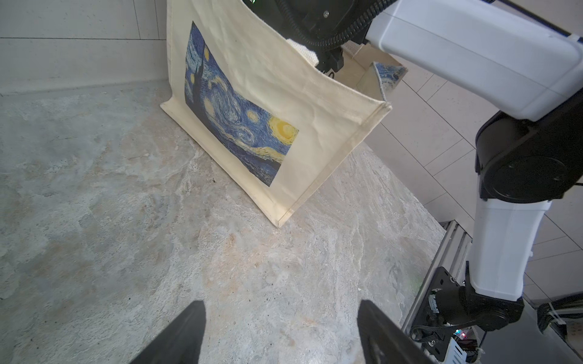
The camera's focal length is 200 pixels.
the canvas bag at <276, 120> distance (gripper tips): 21.8 cm
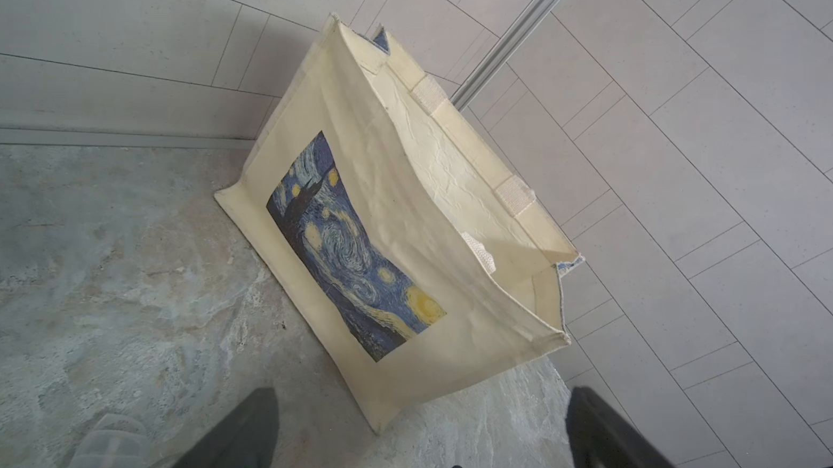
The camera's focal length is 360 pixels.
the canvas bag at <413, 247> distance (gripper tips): 22.1 cm
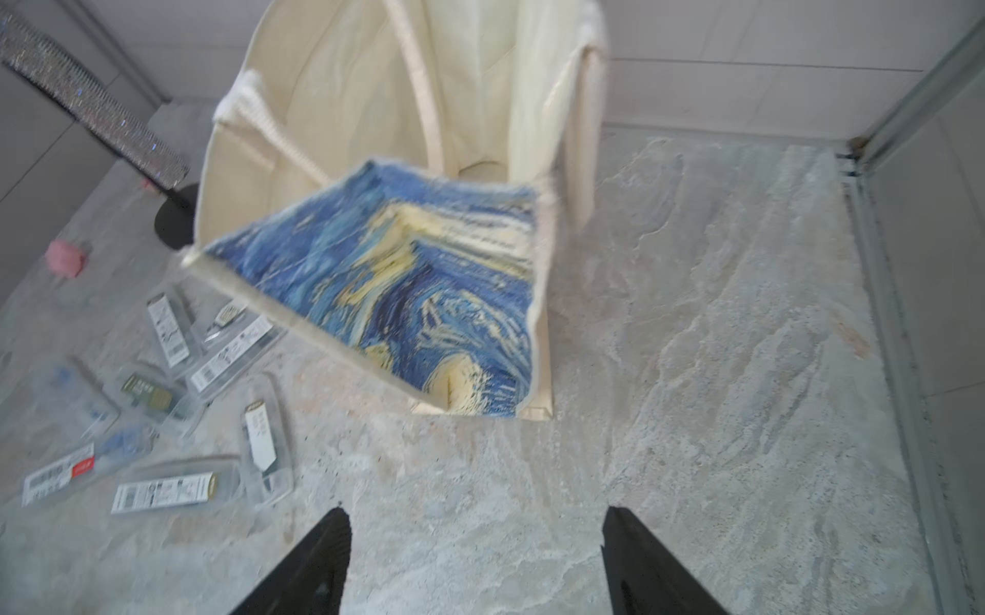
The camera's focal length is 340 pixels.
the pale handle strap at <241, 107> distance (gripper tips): 20.8 cm
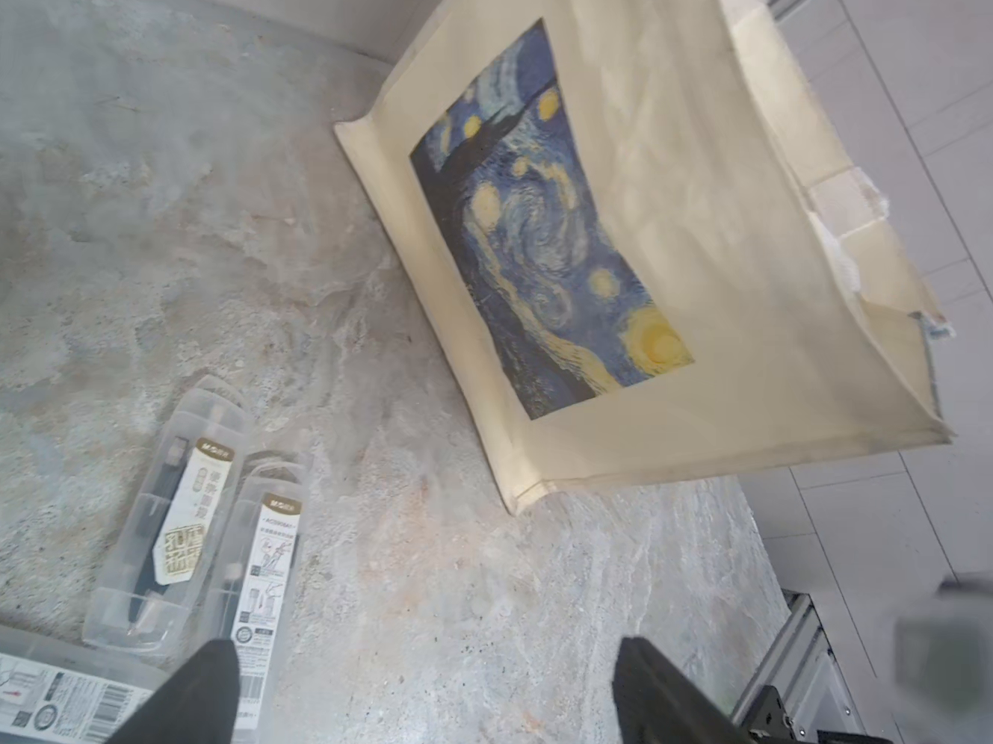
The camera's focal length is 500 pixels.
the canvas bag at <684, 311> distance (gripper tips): 25.3 cm
